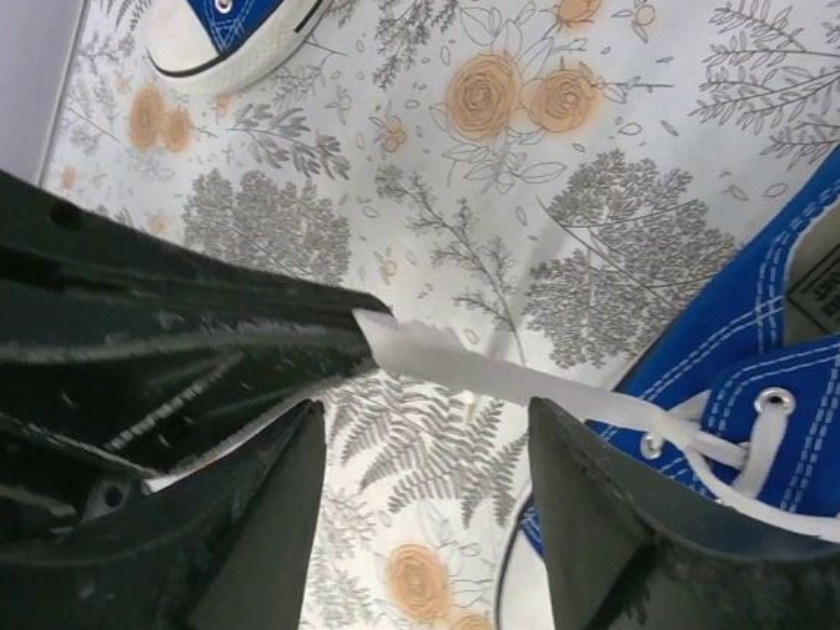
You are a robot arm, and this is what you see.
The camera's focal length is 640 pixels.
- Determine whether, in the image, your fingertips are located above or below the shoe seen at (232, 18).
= below
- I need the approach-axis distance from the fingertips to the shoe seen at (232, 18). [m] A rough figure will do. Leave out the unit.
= 0.27
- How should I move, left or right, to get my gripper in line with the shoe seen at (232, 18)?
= left
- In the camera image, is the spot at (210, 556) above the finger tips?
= no
